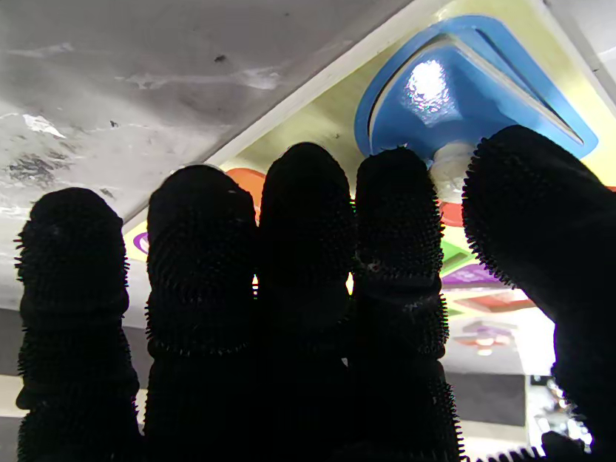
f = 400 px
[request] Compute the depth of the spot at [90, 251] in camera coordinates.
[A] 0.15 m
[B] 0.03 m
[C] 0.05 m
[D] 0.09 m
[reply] [D]
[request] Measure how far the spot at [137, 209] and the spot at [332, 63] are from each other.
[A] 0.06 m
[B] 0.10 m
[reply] [B]
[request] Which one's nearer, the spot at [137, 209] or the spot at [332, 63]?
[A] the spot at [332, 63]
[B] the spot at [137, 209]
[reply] [A]
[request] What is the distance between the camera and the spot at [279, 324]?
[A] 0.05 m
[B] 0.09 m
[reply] [B]
